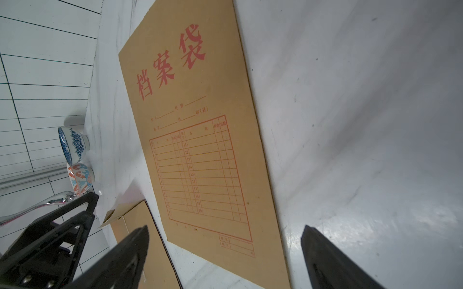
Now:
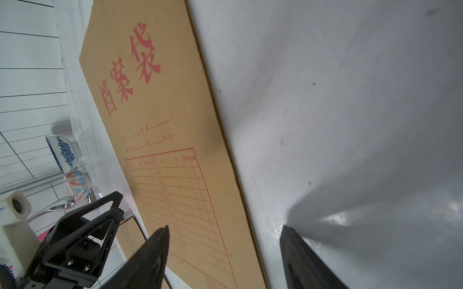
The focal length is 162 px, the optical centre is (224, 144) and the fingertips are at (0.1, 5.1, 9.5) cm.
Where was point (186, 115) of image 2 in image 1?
[222, 90]
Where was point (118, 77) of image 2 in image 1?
[161, 65]
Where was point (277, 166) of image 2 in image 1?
[291, 118]
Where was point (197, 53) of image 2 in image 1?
[239, 43]
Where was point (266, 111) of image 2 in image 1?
[285, 80]
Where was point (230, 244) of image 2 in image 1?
[248, 193]
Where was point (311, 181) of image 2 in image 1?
[314, 124]
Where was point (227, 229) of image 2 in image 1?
[247, 180]
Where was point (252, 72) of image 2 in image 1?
[277, 55]
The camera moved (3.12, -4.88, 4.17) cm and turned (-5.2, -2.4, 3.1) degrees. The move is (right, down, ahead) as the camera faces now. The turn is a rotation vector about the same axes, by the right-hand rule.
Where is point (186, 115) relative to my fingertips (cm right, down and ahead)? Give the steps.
In image 1: (222, 90)
Lens distortion: small
Without the rotation = (222, 90) rotated by (5.2, 2.4, -3.1) degrees = (225, 73)
Disparity in y = 73 − 115 = -42 px
Pixels from centre = 73 − 144 = -71 px
Depth = (focal length × move down − pixels from centre × move ahead) / disparity = (162 × (-4.88) − (-71) × 4.17) / (-42) = (-790.56 − (-296.07)) / (-42) = -494.49 / (-42) = 11.8 cm
Right of the camera ≈ -2.8 cm
Down from the camera ≈ -1.9 cm
From the fingertips = (right, down, depth) − fingertips = (-2.8, -1.9, 11.8) − (0.1, 5.1, 9.5) = (-2.9, -7.0, 2.3) cm
If I closed now, would that point be between the fingertips? no
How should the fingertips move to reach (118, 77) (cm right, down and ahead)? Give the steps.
In image 1: (161, 65)
Lens distortion: small
Without the rotation = (161, 65) rotated by (5.2, 2.4, -3.1) degrees = (161, 51)
Disparity in x = 161 − 118 = 43 px
Pixels from centre = 161 − 224 = -63 px
Depth = (focal length × move right − pixels from centre × move ahead) / disparity = (162 × 3.12 − (-63) × 4.17) / 43 = (505.44 − (-262.71)) / 43 = 768.15 / 43 = 17.9 cm
Right of the camera ≈ -11.8 cm
Down from the camera ≈ -7.0 cm
From the fingertips = (right, down, depth) − fingertips = (-11.8, -7.0, 17.9) − (0.1, 5.1, 9.5) = (-11.9, -12.1, 8.4) cm
If I closed now, would that point be between the fingertips? no
